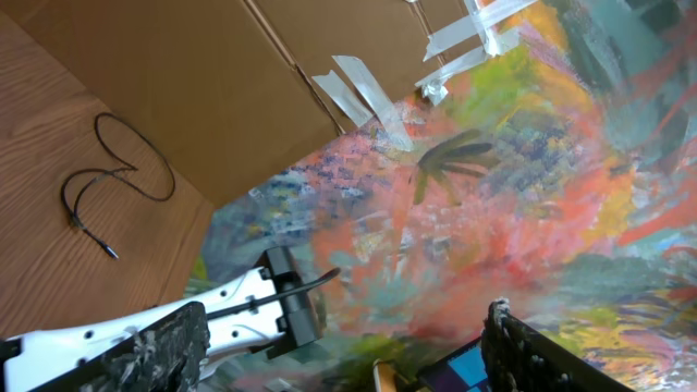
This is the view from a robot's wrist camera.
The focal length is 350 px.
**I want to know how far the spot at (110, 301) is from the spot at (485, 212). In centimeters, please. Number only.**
104.3

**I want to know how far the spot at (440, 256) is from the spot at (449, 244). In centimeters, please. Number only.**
5.9

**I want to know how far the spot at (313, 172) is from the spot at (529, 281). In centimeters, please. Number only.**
96.3

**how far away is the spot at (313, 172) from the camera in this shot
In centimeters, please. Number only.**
105.2

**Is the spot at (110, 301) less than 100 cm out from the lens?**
Yes.

